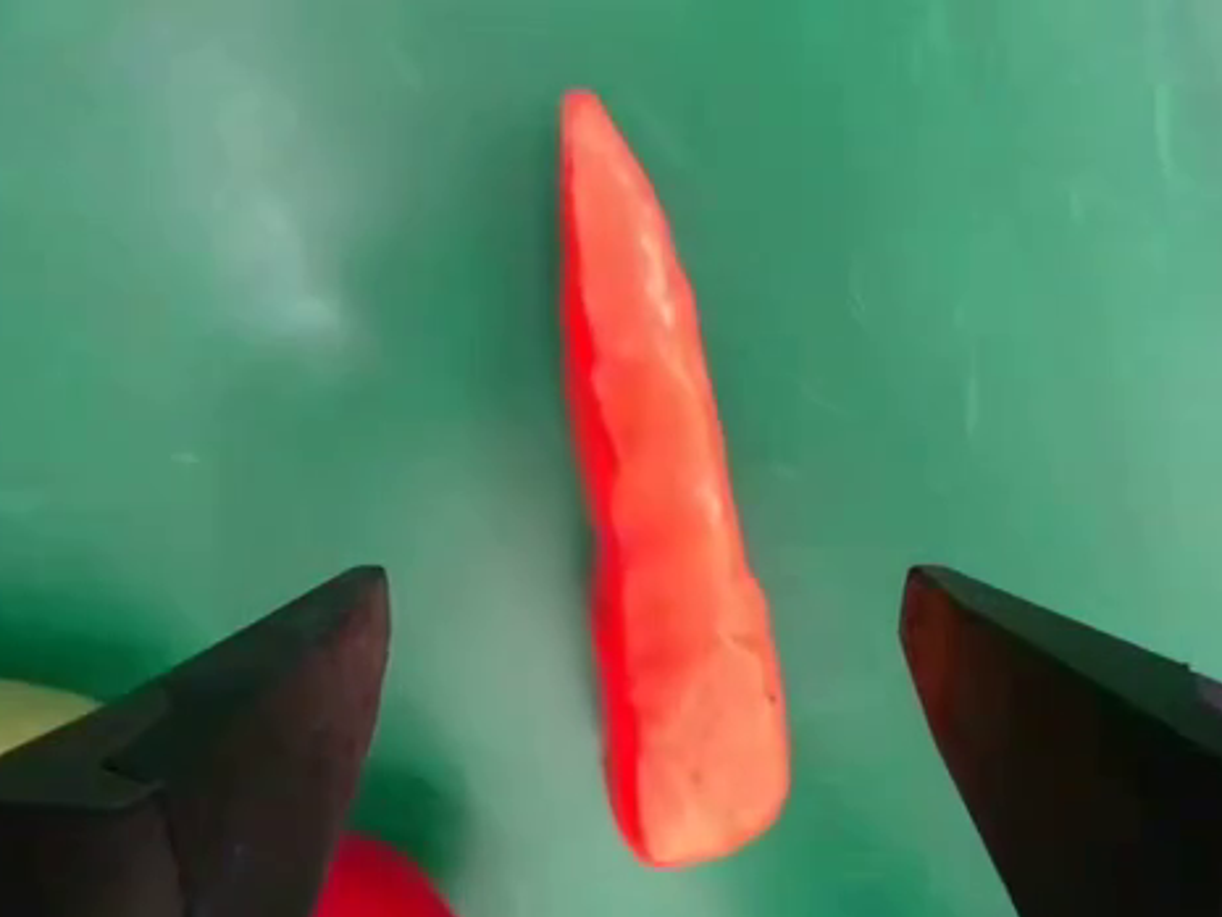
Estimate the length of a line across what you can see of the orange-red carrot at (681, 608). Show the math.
Actual span ≈ 13.1 cm
Edge pixels: (634, 155), (708, 860)
Span in the image = sqrt((708 - 634)^2 + (860 - 155)^2) = 709 px
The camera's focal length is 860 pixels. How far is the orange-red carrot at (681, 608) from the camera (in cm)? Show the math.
Distance = focal length * actual span / span in the image = 860 * 13.1 / 709 = 15.9 cm
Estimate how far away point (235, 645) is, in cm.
8.1
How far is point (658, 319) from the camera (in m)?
0.148
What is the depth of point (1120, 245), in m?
0.182
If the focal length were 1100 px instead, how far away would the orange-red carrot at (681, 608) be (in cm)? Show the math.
Distance = focal length * actual span / span in the image = 1100 * 13.1 / 709 = 20.3 cm
